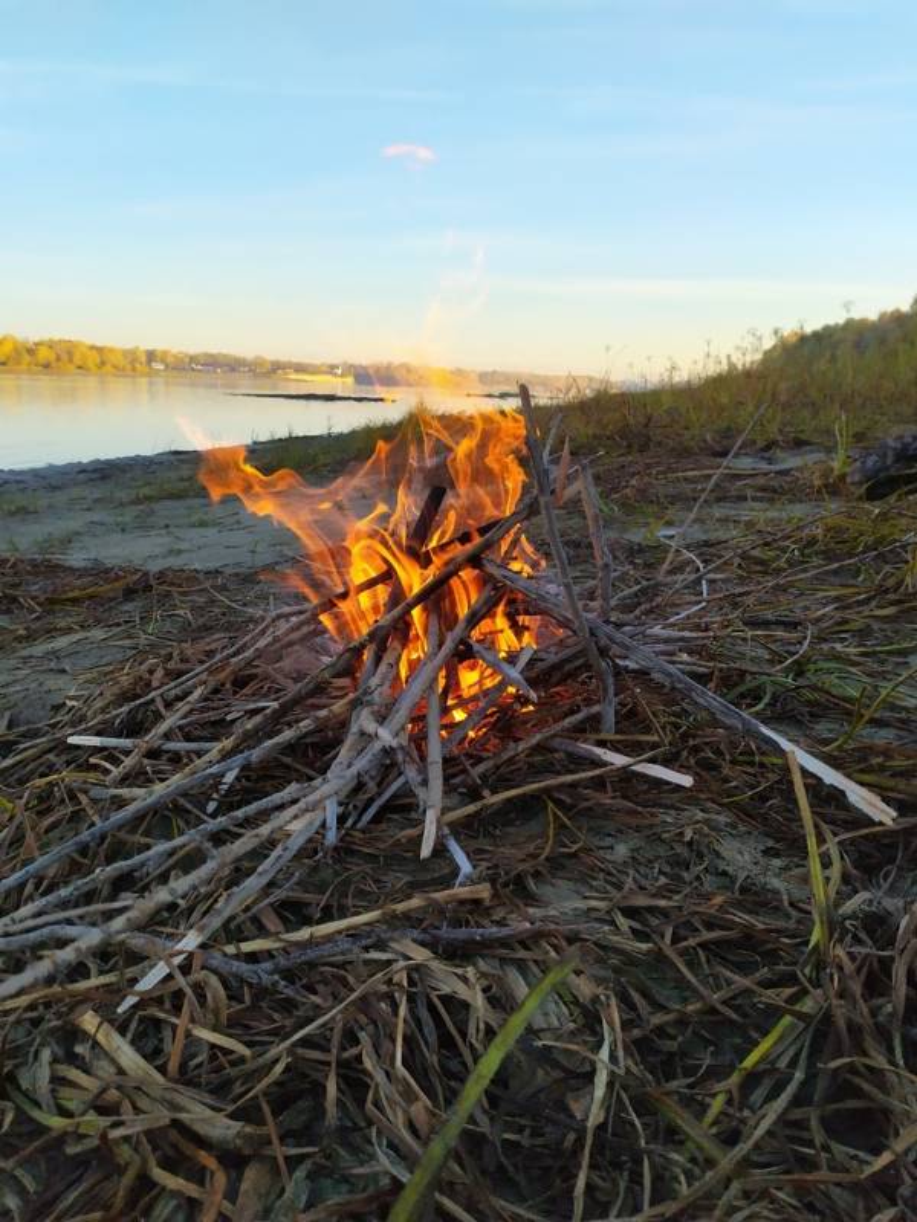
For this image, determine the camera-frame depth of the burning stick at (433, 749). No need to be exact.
~78 centimeters.
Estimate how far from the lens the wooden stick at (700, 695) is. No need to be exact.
~80 centimeters.
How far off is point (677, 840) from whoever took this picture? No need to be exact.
~76 centimeters.
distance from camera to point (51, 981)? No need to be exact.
~66 centimeters.
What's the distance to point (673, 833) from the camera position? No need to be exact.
~76 centimeters.
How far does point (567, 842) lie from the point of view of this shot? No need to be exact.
~76 centimeters.
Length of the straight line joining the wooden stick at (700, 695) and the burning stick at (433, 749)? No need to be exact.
~21 centimeters.
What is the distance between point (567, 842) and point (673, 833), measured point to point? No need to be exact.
~8 centimeters.
